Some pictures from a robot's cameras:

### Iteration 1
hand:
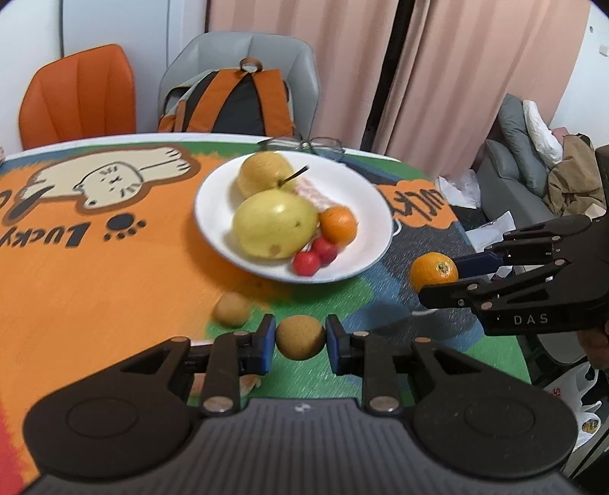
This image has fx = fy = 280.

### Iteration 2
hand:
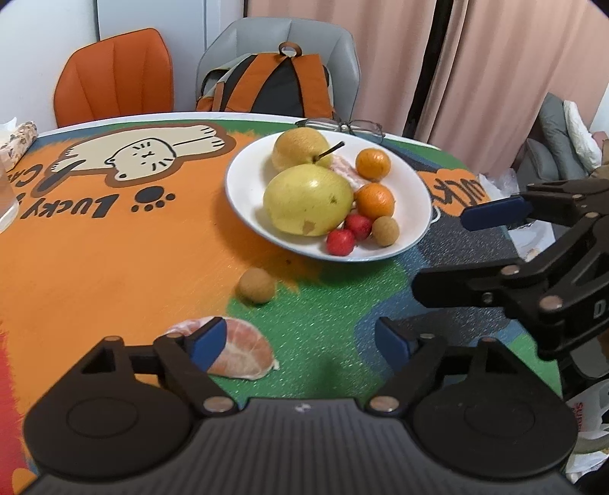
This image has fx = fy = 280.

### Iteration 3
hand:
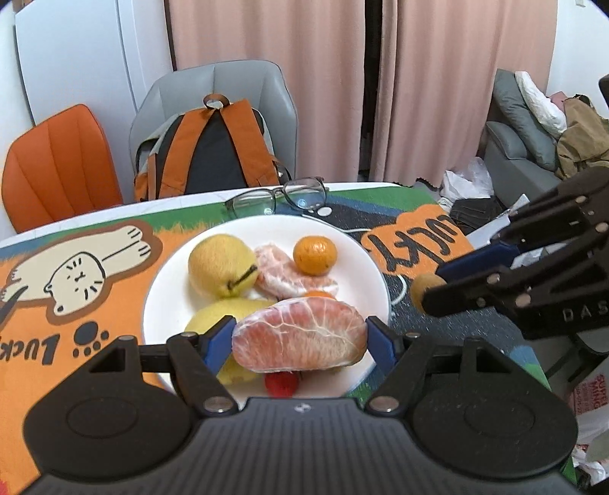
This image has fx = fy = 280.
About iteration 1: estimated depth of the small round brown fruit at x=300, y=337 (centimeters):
14.2
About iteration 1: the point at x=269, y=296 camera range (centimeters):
25.2
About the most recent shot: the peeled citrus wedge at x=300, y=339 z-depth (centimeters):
14.3
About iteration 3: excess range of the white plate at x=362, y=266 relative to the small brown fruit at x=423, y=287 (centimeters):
9.6
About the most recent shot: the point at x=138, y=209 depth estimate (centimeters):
39.2
